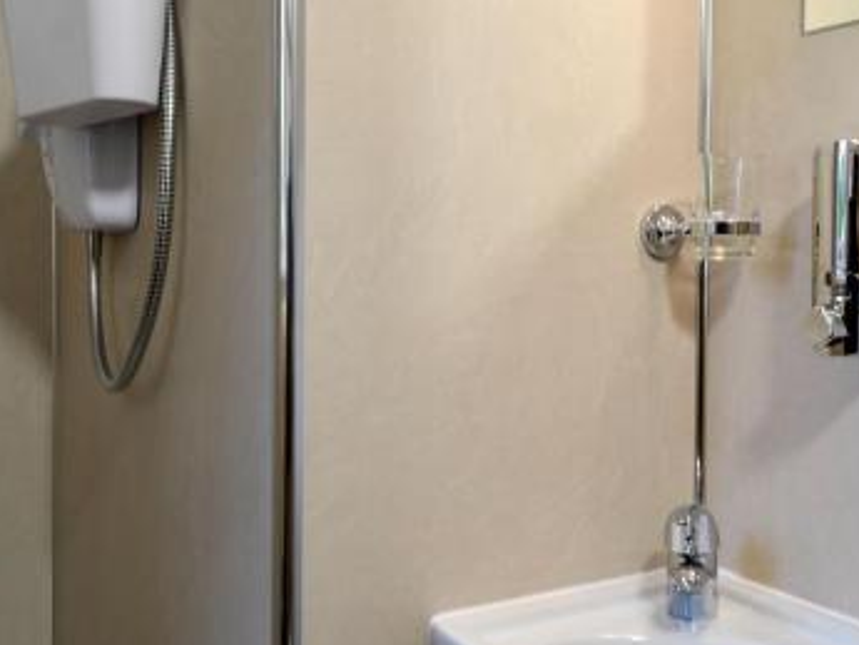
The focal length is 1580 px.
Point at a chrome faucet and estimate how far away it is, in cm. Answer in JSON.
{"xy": [693, 564], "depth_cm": 152.5}
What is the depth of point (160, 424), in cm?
165.7
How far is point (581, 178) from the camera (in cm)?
157.5
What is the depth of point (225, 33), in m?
1.53
